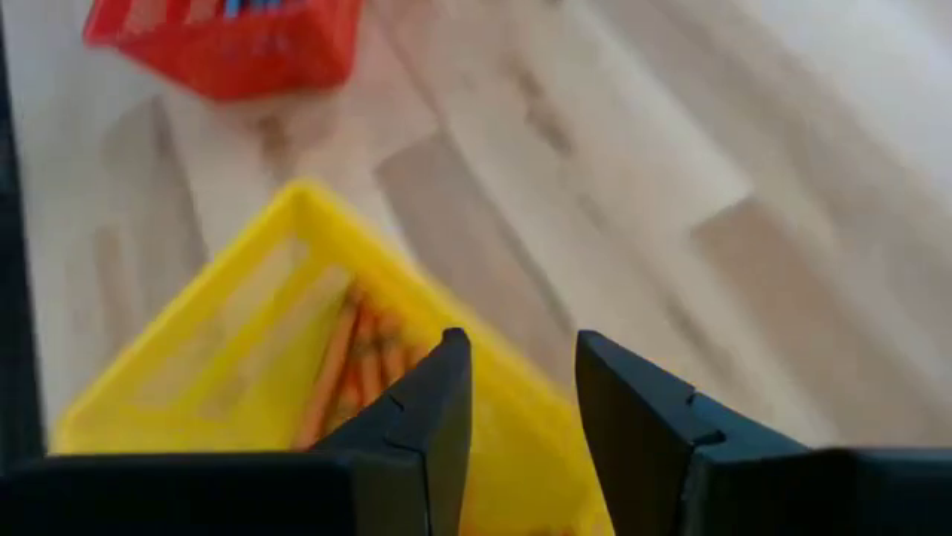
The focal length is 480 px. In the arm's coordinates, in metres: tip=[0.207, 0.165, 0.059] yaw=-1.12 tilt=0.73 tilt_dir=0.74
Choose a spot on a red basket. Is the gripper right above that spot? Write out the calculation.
Red basket: at (278, 49)
Where the gripper would land: (564, 383)
Gap right in the picture ≈ -0.117 m
Gap up in the picture ≈ 0.147 m
Picture right, in the arm's axes = (cos(yaw), sin(yaw)) = (cos(-1.12), sin(-1.12)) = (0.436, -0.900)
Picture up, in the arm's axes = (-sin(yaw), cos(yaw)) = (0.900, 0.436)
Move = gap right · picture right + gap up · picture up = -0.117 · (0.436, -0.900) + 0.147 · (0.900, 0.436) = (0.081, 0.169) m
New position = tip + move = (0.207, 0.165) + (0.081, 0.169) = (0.288, 0.334) m
Distance to move = √(0.081² + 0.169²) = 0.187 m
Lined up (within 0.02 m)? 0.187 ≥ 0.02, so no
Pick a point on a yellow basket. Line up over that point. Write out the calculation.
Yellow basket: at (203, 389)
Where the gripper would land: (564, 383)
Gap right in the picture ≈ -0.128 m
Gap up in the picture ≈ -0.003 m
Picture right, in the arm's axes = (cos(yaw), sin(yaw)) = (cos(-1.12), sin(-1.12)) = (0.436, -0.900)
Picture up, in the arm's axes = (-sin(yaw), cos(yaw)) = (0.900, 0.436)
Move = gap right · picture right + gap up · picture up = -0.128 · (0.436, -0.900) + (-0.003) · (0.900, 0.436) = (-0.059, 0.114) m
New position = tip + move = (0.207, 0.165) + (-0.059, 0.114) = (0.148, 0.279) m
Distance to move = √((-0.059)² + 0.114²) = 0.128 m
Lined up before moving (within 0.02 m)? 0.128 ≥ 0.02, so no
